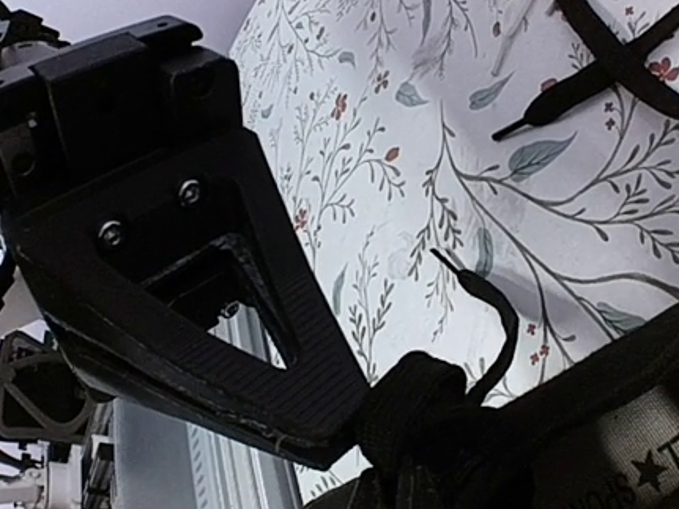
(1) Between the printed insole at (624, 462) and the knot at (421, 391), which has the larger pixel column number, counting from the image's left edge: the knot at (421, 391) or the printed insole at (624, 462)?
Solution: the printed insole
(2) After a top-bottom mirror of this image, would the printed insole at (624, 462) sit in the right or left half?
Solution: right
